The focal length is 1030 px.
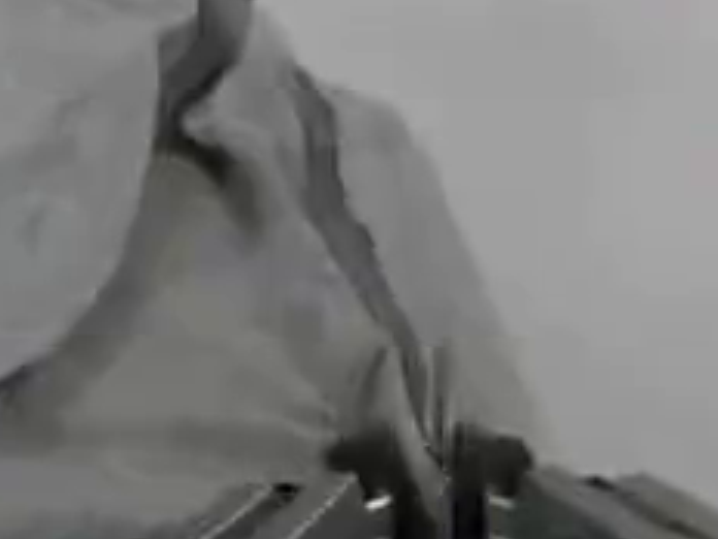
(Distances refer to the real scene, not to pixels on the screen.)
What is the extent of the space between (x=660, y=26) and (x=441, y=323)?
0.317m

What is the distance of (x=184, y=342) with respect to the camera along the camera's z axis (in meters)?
0.263

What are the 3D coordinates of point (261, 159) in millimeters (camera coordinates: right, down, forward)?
(-29, -33, 308)

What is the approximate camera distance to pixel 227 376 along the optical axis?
0.255 metres

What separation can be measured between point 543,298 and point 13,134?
172 mm

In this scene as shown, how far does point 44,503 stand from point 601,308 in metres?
0.180

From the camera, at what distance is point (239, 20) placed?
1.113 ft

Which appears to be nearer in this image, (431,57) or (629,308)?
(629,308)

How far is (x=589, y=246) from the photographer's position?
1.131 ft

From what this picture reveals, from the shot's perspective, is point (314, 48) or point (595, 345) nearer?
point (595, 345)

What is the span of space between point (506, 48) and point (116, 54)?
0.180 metres

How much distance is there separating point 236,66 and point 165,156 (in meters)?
0.040

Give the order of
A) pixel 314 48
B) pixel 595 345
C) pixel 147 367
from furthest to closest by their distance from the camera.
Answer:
1. pixel 314 48
2. pixel 595 345
3. pixel 147 367

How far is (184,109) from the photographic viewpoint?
326 mm

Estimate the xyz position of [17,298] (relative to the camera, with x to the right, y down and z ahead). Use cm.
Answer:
(-8.2, 0.7, 25.1)

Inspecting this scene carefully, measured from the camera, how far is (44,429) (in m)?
0.233

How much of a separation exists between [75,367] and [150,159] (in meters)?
0.088

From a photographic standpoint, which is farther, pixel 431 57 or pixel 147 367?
pixel 431 57

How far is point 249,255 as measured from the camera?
11.47 inches

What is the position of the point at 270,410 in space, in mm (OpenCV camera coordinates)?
(-21, 33, 248)

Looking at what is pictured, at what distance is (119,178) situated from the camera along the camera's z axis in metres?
0.289

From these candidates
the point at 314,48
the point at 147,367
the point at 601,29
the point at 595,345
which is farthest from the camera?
the point at 601,29

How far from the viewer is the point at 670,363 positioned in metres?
0.304
